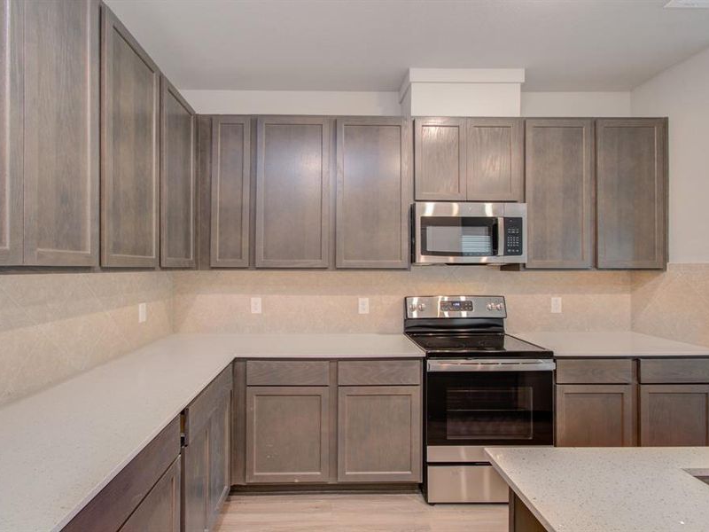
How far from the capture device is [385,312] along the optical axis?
2893 millimetres

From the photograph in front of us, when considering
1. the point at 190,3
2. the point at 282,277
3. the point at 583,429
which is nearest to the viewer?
the point at 190,3

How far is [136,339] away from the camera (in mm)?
2272

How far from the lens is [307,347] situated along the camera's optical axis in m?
2.45

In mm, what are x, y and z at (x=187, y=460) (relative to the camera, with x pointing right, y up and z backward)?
(-647, -753, -1510)

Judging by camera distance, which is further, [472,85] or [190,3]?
[472,85]

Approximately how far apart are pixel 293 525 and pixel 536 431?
1.44m

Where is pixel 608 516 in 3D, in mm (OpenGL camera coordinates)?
(523, -518, -851)

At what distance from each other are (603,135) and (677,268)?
96 cm

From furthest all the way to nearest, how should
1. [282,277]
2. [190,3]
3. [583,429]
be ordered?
1. [282,277]
2. [583,429]
3. [190,3]

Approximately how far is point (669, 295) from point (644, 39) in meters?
1.57

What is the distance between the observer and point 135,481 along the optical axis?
3.57 ft

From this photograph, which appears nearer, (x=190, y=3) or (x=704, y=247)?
(x=190, y=3)

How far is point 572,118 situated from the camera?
2638mm

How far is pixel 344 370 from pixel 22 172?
1747 mm

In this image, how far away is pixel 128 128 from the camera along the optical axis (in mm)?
1576

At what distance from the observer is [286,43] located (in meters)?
2.25

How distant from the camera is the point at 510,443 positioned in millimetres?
2301

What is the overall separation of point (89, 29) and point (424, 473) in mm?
2601

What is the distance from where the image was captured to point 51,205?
3.70 feet

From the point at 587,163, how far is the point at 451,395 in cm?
173

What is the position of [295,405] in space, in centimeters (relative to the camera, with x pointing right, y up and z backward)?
(-34, -81, -229)

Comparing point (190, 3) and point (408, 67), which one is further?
point (408, 67)
